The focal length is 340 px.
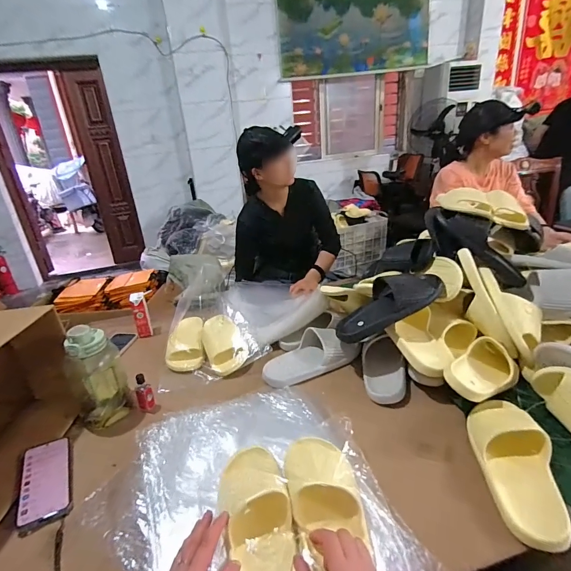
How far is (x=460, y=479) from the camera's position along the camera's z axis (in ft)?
1.898

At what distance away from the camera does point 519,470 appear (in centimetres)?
56.0

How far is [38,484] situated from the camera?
0.577 m

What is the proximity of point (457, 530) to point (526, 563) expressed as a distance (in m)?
0.125

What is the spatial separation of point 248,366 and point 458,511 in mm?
507

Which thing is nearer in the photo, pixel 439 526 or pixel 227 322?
pixel 439 526

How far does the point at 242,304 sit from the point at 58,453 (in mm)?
644

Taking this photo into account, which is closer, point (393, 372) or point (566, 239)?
point (393, 372)

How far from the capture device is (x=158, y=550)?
482mm

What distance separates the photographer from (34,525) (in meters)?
0.530

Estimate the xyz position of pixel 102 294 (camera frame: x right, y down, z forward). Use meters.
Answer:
(-1.285, 0.063, 2.310)

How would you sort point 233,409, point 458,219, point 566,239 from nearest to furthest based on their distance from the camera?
1. point 233,409
2. point 458,219
3. point 566,239

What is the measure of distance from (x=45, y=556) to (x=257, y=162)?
124.8cm

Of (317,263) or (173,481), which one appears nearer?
(173,481)

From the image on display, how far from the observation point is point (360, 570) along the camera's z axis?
0.409m

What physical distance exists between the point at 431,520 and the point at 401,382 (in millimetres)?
280

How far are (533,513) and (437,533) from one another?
5.45 inches

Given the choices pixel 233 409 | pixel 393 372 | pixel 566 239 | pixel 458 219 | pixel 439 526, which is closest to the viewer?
pixel 439 526

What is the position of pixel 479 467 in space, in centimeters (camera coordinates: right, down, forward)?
(32.8, 30.8, 59.2)

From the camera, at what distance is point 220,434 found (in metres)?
0.649

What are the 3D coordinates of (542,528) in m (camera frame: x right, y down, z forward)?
(0.352, 0.334, 0.485)

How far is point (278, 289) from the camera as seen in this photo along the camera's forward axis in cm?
133.4

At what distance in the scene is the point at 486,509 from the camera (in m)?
0.531
